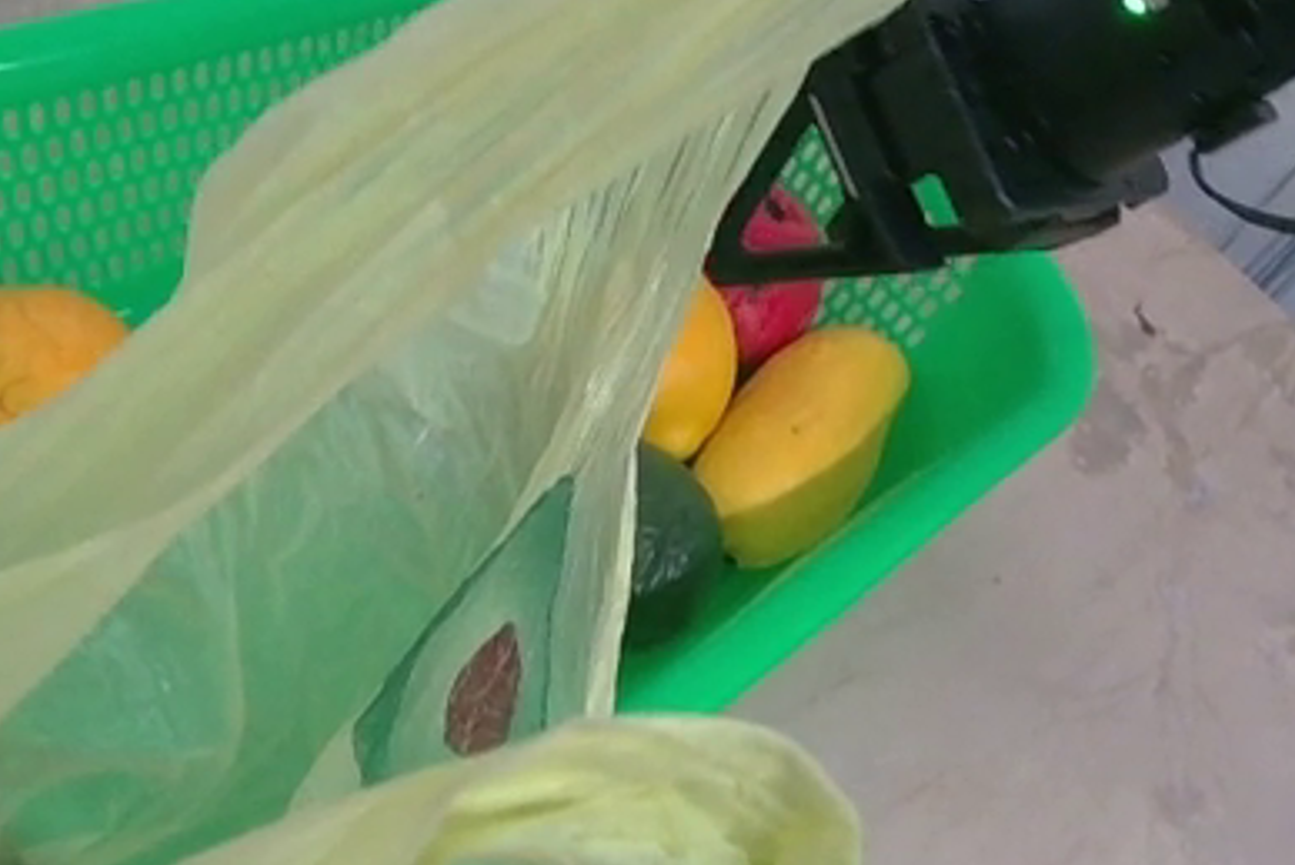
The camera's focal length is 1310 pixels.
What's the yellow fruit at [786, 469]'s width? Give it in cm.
5.3 centimeters
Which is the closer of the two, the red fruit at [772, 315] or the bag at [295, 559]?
The bag
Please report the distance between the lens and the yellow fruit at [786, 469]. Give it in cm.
43.4 centimeters
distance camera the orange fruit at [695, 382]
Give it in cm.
43.6 centimeters
